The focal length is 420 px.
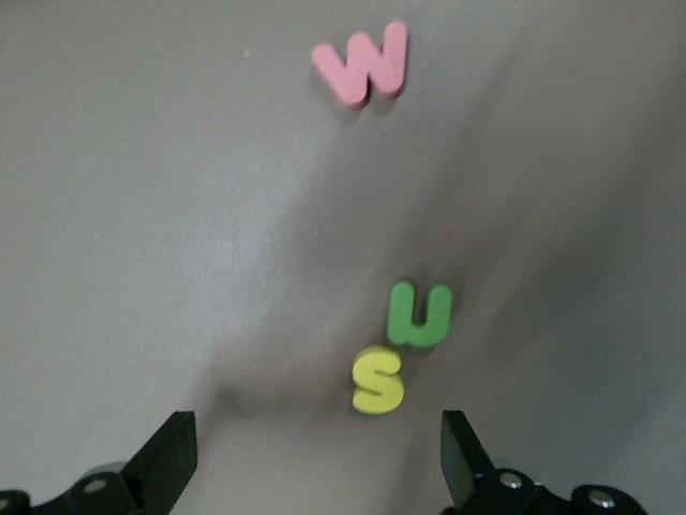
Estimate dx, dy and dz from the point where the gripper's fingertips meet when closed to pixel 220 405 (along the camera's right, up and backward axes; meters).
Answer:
(-0.041, 0.004, -0.006)

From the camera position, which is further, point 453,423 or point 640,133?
point 640,133

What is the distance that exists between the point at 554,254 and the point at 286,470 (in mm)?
139

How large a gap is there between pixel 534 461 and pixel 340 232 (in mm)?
123

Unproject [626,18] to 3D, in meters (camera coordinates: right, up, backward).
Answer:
(0.104, 0.091, -0.154)

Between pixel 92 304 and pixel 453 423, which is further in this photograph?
pixel 92 304

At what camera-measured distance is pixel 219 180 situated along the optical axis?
0.530 feet

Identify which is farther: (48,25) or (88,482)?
(48,25)

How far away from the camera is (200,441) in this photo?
171 millimetres

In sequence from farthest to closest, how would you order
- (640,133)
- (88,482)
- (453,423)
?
(640,133) → (453,423) → (88,482)

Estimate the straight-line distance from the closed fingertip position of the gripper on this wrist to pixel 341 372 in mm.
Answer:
20

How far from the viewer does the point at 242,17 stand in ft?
0.51

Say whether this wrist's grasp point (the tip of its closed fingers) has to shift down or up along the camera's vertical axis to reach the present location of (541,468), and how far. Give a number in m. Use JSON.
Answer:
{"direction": "down", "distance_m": 0.023}

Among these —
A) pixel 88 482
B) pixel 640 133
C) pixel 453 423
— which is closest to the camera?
pixel 88 482

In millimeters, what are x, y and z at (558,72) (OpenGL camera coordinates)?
(80, 72, -156)

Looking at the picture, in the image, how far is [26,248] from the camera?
0.17m

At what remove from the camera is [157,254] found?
165 mm

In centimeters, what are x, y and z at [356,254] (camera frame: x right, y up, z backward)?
(0.4, 0.3, -16.3)

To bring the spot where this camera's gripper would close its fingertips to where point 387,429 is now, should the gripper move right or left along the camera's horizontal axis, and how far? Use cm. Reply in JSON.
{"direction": "right", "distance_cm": 2.7}

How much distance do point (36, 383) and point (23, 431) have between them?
0.02 meters

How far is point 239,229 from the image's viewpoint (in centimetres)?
16.3

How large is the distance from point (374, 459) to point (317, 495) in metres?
0.03

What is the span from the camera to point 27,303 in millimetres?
167

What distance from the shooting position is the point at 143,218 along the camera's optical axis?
0.536 ft

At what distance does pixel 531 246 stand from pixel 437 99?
6.7 centimetres

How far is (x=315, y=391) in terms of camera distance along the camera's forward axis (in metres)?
0.17
